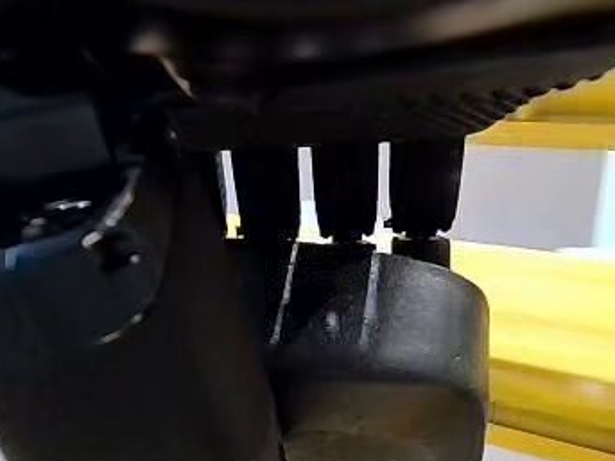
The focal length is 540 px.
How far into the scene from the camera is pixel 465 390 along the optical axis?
85 millimetres

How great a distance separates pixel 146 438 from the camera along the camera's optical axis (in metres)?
0.061

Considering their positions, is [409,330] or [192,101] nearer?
[192,101]

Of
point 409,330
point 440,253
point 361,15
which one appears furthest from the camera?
point 440,253

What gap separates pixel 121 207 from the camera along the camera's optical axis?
0.054 metres

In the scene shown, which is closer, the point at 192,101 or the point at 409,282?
the point at 192,101

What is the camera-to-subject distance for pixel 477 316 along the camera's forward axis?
3.87 inches

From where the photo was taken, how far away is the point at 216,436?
0.065 metres

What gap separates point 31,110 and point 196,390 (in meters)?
0.034

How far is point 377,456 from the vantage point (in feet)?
0.280

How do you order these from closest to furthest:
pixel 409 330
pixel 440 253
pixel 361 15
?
pixel 361 15 < pixel 409 330 < pixel 440 253

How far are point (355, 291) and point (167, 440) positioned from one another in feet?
0.145

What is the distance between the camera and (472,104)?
0.069m

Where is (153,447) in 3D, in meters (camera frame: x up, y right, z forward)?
(-0.026, -0.018, 0.062)

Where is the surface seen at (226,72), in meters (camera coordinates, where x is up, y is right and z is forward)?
(0.016, -0.008, 0.058)

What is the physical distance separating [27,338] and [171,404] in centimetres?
1.7

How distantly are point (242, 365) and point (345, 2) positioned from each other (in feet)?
0.140

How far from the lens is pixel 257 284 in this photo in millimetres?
96

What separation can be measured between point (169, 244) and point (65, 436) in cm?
2.5

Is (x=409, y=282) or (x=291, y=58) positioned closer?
(x=291, y=58)

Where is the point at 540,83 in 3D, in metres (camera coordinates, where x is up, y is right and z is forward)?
(0.016, 0.026, 0.064)

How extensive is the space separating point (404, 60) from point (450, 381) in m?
0.051

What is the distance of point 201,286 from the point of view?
63 mm
